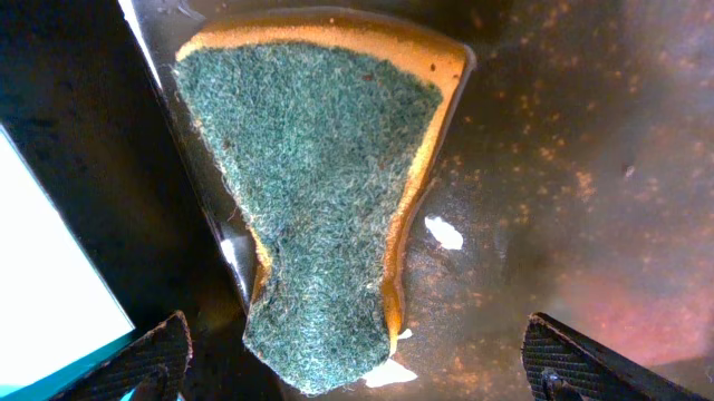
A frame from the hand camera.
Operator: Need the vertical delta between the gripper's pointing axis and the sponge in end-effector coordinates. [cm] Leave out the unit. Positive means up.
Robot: 5.6
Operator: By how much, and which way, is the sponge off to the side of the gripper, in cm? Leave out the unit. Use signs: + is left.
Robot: 0.7
